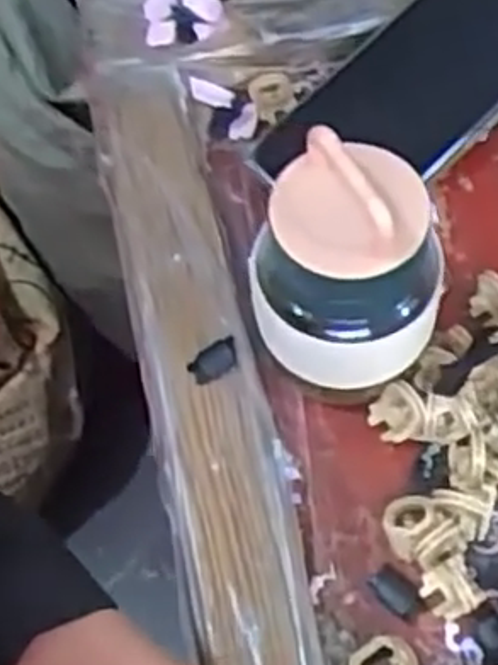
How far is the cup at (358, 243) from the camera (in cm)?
42.7
